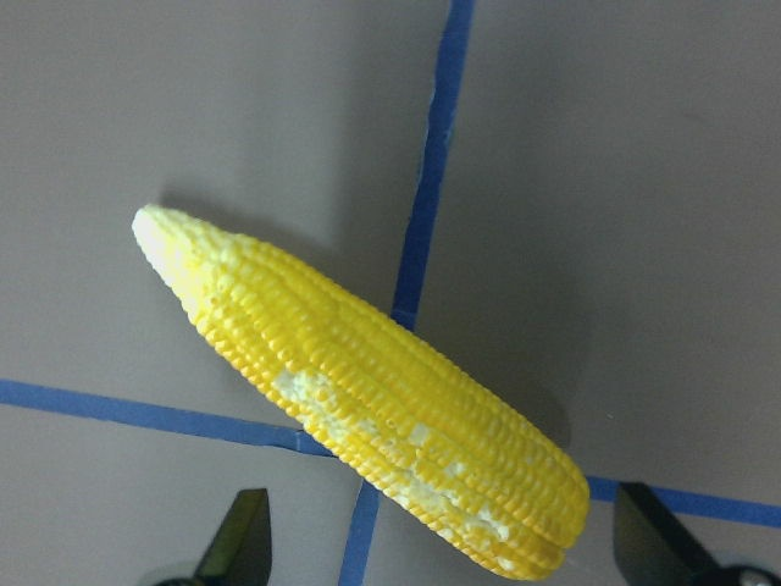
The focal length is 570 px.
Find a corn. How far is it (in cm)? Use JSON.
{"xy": [427, 434], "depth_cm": 18.1}
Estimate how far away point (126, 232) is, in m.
0.214
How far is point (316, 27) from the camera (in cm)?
20.6
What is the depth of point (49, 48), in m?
0.202
